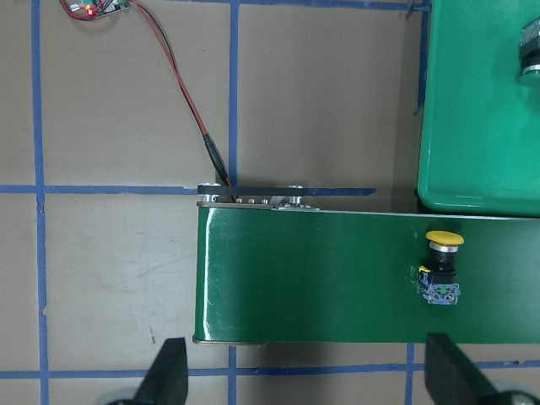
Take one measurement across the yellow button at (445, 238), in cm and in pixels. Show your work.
Physical span ≈ 4.0 cm
Opposite edges: (426, 236), (463, 240)
Apparent span = √((463 − 426)² + (240 − 236)²) = 37 px
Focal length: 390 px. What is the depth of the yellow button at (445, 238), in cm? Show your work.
Depth = focal length × physical span / apparent span = 390 × 4.0 / 37 = 42.2 cm
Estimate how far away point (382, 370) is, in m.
0.527
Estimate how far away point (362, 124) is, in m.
0.506
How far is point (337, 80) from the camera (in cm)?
50.0
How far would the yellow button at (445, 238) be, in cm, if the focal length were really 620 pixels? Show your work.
Depth = focal length × physical span / apparent span = 620 × 4.0 / 37 = 67.0 cm
